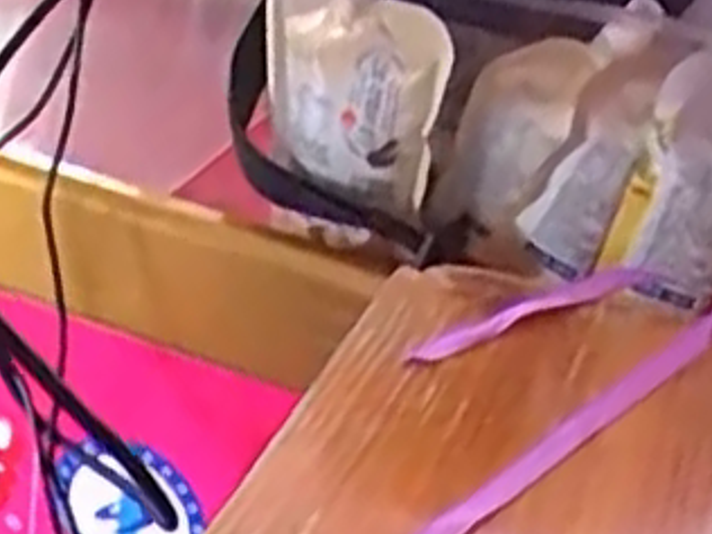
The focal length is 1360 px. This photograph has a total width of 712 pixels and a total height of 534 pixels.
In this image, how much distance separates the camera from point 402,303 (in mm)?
517

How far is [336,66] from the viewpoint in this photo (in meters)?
0.60

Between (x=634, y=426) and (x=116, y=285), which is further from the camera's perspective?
(x=116, y=285)

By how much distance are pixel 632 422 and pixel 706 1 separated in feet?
0.75

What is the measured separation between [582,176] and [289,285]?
134mm

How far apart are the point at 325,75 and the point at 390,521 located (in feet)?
0.87

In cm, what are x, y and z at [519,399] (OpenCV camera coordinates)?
(5.5, 4.5, 46.2)

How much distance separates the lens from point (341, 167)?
2.014 ft

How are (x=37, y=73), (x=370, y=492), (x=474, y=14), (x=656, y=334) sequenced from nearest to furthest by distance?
(x=370, y=492)
(x=656, y=334)
(x=474, y=14)
(x=37, y=73)

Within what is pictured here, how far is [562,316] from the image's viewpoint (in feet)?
1.70

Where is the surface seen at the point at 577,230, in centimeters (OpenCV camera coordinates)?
(9.6, -1.6, 59.4)

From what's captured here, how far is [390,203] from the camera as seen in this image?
2.029ft

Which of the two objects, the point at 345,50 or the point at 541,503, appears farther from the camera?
the point at 345,50

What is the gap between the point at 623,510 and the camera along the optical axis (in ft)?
1.36

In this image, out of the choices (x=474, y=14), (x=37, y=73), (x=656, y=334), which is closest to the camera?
(x=656, y=334)

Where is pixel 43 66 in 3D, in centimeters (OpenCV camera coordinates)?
(-16.5, -10.6, 71.1)

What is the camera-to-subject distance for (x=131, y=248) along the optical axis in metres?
0.63

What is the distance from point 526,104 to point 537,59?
0.069 feet

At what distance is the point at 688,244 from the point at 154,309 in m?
0.24

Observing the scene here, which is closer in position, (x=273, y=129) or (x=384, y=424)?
(x=384, y=424)

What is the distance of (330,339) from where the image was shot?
582 mm

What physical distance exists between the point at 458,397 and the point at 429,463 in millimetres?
37

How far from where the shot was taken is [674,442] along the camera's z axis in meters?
0.45
